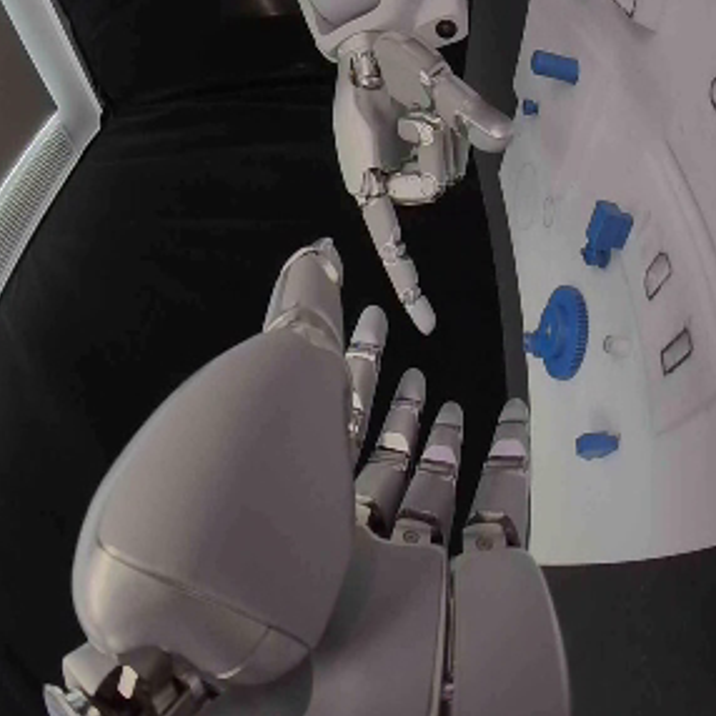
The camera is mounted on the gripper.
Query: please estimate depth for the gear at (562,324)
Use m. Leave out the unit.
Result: 0.24
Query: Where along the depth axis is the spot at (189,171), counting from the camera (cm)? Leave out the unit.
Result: 96
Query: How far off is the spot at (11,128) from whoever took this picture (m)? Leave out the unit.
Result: 0.76
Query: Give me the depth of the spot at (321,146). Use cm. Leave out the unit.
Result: 95
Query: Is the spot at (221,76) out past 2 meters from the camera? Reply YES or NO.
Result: NO
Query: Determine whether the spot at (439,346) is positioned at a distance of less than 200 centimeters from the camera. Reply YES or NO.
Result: YES
